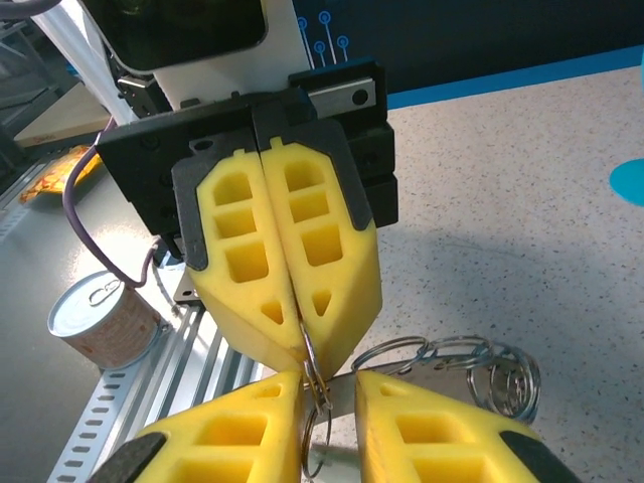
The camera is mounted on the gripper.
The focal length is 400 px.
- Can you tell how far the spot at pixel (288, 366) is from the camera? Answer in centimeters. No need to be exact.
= 10
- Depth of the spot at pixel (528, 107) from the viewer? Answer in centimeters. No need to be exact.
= 51
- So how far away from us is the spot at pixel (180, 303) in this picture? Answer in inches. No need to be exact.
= 16
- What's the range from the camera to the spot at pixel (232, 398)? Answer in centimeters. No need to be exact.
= 8
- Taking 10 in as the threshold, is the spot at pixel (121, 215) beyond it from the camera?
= yes
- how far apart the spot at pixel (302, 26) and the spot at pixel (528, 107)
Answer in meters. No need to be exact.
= 0.34
